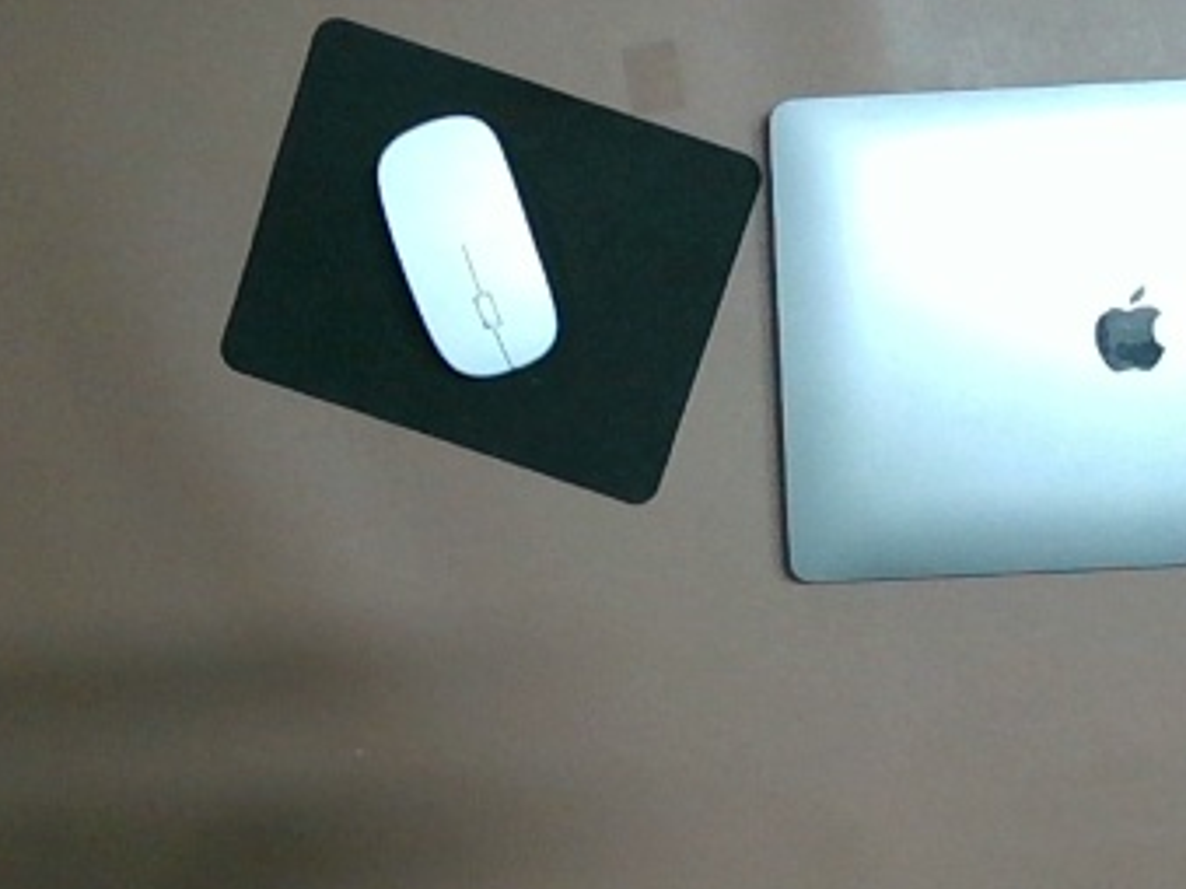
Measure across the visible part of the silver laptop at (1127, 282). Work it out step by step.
Physical size ≈ 20.8 cm
Endpoints: (1118, 87), (1141, 566)
Apparent size = √((1141 − 1118)² + (566 − 87)²) = 480 px
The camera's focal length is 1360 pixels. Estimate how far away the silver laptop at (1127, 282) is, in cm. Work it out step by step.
Distance = focal length × physical size ÷ apparent size = 1360 × 20.8 ÷ 480 = 58.9 cm
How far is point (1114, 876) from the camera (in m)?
0.624
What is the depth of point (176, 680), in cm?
62.7
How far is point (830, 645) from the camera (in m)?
0.616
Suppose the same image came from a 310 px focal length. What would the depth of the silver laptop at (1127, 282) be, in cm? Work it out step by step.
Distance = focal length × physical size ÷ apparent size = 310 × 20.8 ÷ 480 = 13.4 cm
